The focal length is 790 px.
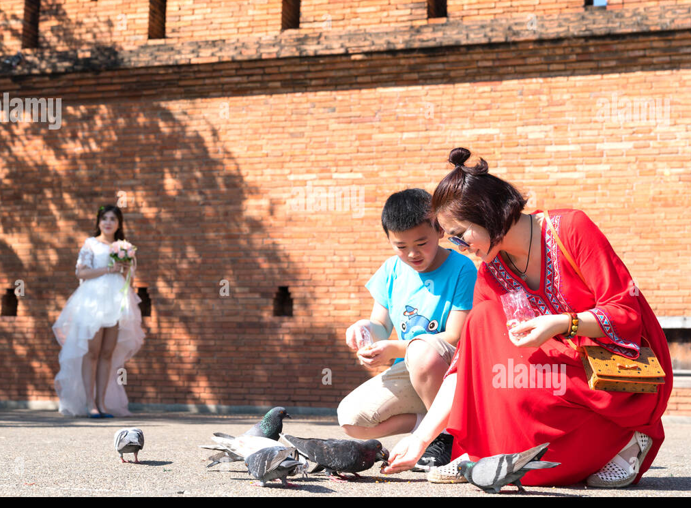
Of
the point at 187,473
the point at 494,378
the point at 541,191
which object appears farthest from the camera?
the point at 541,191

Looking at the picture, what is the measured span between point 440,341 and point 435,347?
7cm

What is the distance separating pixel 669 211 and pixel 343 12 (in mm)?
4510

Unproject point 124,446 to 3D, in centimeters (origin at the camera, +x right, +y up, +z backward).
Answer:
(-118, -103, -424)

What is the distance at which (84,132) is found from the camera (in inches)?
409

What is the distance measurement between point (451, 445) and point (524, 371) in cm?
108

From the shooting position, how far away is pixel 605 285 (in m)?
3.22

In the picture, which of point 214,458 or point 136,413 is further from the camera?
point 136,413

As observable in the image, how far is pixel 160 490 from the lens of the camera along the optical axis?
337 cm

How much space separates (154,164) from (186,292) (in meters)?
1.73

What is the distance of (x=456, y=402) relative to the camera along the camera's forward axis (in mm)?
3427

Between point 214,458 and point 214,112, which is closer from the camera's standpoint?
point 214,458

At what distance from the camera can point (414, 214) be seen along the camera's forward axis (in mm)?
3950

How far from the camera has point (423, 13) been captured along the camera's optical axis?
9540 mm

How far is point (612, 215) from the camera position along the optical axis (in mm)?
8850

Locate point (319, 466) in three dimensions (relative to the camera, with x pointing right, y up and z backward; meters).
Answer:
(-0.12, -1.00, -3.75)

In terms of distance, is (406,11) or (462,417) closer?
(462,417)

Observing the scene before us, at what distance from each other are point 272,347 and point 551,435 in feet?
21.5

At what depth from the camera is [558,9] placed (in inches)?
362

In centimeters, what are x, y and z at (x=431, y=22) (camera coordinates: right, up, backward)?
(103, 278, -944)

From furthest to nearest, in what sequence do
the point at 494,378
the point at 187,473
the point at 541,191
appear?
1. the point at 541,191
2. the point at 187,473
3. the point at 494,378

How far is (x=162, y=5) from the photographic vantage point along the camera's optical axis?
10.6 meters

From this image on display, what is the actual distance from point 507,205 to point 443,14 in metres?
7.37
